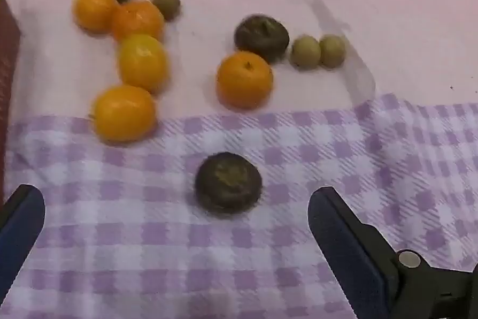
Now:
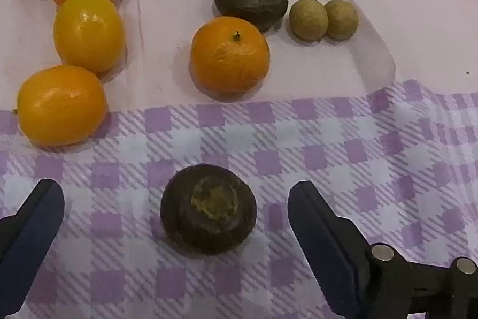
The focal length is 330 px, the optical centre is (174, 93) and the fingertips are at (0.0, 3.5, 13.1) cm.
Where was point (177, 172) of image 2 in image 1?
[205, 159]
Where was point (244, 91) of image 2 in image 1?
[255, 106]
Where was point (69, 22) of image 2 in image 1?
[129, 56]
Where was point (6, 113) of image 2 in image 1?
[79, 119]
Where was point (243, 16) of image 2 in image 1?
[254, 51]
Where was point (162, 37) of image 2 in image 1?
[194, 67]
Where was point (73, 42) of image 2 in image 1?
[132, 69]
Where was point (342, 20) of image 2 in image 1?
[333, 51]
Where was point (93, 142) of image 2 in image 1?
[146, 140]
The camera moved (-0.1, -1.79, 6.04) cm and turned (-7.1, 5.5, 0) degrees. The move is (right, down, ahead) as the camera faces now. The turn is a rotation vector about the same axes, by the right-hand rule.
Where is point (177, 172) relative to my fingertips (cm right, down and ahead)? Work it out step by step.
Match in image 1: (205, 159)
Lens distortion: small
Corrected for the turn = (205, 159) rotated by (7.1, -5.5, 0) degrees = (173, 117)
Parallax in y = 117 − 172 = -55 px
Pixels from centre = 117 − 93 = 24 px
Depth = (focal length × move down − pixels from centre × move ahead) / parallax = (330 × (-1.79) − 24 × 6.04) / (-55) = (-590.7 − 144.96) / (-55) = -735.66 / (-55) = 13.4 cm
Right of the camera = (x − centre x) × depth / focal length = (177 − 174) × 13.4 / 330 = 0.1 cm
Down from the camera = (y − centre y) × depth / focal length = (172 − 93) × 13.4 / 330 = 3.2 cm
From the fingertips = (right, down, depth) − fingertips = (0.1, 3.2, 13.4) − (0.0, 3.5, 13.1) = (0.1, -0.3, 0.3) cm
Between the fingers? yes
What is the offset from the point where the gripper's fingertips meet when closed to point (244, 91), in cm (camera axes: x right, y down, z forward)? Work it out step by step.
Match in image 1: (255, 106)
Lens distortion: small
Corrected for the turn = (255, 106) rotated by (7.1, -5.5, 0) degrees = (222, 65)
Parallax in y = 65 − 91 = -26 px
Pixels from centre = 65 − 93 = -28 px
Depth = (focal length × move down − pixels from centre × move ahead) / parallax = (330 × (-1.79) − (-28) × 6.04) / (-26) = (-590.7 − (-169.12)) / (-26) = -421.58 / (-26) = 16.2 cm
Right of the camera = (x − centre x) × depth / focal length = (244 − 174) × 16.2 / 330 = 3.4 cm
Down from the camera = (y − centre y) × depth / focal length = (91 − 93) × 16.2 / 330 = -0.1 cm
From the fingertips = (right, down, depth) − fingertips = (3.4, -0.1, 16.2) − (0.0, 3.5, 13.1) = (3.4, -3.6, 3.1) cm
Between the fingers? no
